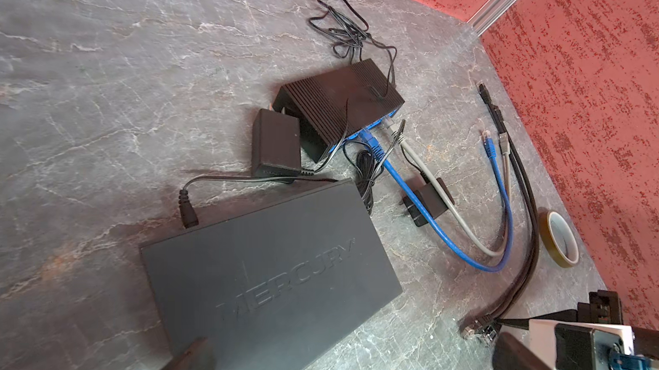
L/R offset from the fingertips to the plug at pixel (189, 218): Left by 0.102 m
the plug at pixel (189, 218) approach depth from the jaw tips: 0.094 m
